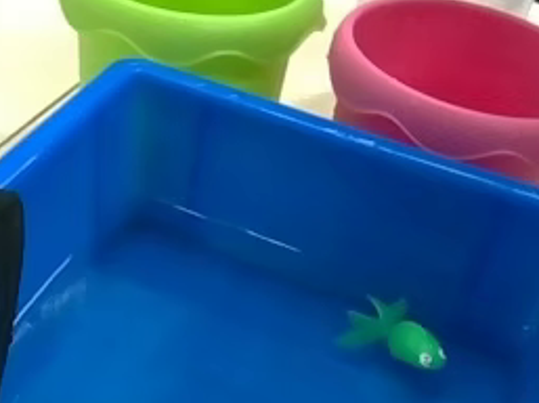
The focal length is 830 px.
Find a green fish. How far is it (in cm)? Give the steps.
Location: (414, 345)
Opposite edges: (349, 316), (440, 343)
Apparent span = sqrt((440 - 349)^2 + (343 - 316)^2) = 95 px
True span: about 3.5 cm
Distance = focal length * true span / apparent span = 830 * 3.5 / 95 = 30.6 cm
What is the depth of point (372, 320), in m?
0.31
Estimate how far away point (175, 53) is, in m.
0.31
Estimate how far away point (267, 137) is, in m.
0.29
